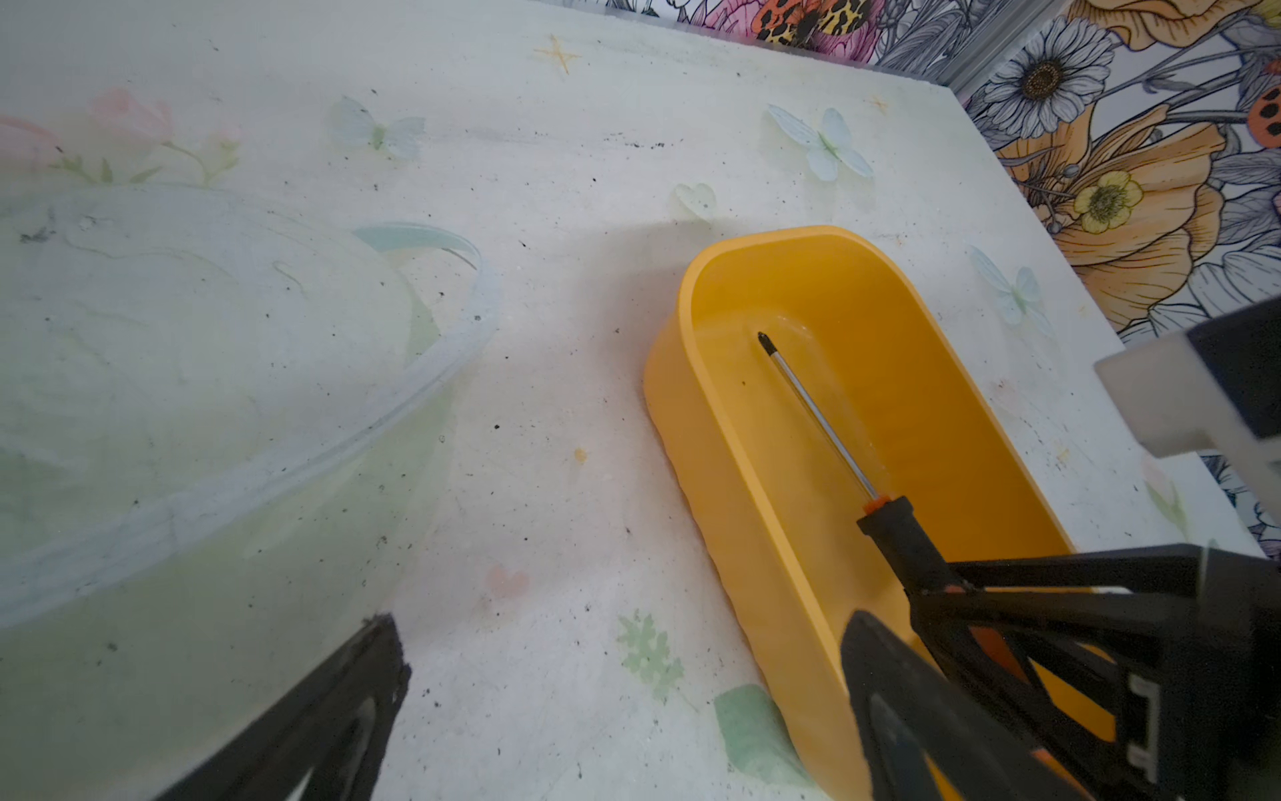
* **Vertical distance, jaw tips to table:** 98 millimeters
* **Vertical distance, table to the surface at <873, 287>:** 53 millimeters
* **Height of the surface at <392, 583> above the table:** 0 millimeters
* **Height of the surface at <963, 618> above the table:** 65 millimeters
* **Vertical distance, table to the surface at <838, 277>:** 45 millimeters
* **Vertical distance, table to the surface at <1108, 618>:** 113 millimeters
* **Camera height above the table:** 198 millimeters
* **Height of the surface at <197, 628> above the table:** 0 millimeters
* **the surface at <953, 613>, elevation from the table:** 62 millimeters
